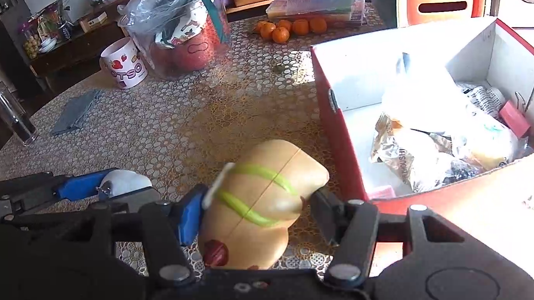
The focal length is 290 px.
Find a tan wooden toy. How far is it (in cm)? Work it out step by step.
Position in the image: (257, 197)
Endpoints: (215, 183), (288, 228)
Size in the image = sqrt((288 - 215)**2 + (228 - 183)**2) = 86 px
True size ~ 3.7 cm
Distance from the camera = focal length * true size / size in the image = 290 * 3.7 / 86 = 12.5 cm
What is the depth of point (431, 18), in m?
0.391
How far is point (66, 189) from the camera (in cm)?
17.5
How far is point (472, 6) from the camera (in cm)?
36.5
